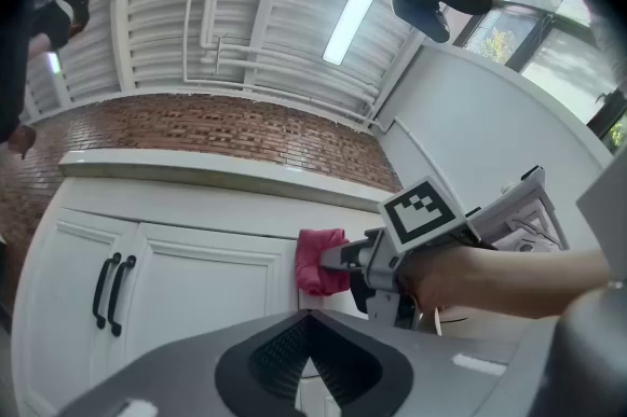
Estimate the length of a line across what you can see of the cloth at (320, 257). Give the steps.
Actual size ≈ 9.9 cm
Opposite edges: (320, 230), (322, 296)
Apparent size = √((322 - 320)² + (296 - 230)²) = 66 px
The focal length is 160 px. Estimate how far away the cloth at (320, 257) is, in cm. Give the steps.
Distance = focal length × actual size / apparent size = 160 × 9.9 / 66 = 24.0 cm
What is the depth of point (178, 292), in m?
0.190
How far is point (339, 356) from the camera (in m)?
0.074
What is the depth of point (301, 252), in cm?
25.0
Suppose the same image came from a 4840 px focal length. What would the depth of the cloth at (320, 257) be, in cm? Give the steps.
Distance = focal length × actual size / apparent size = 4840 × 9.9 / 66 = 726.0 cm
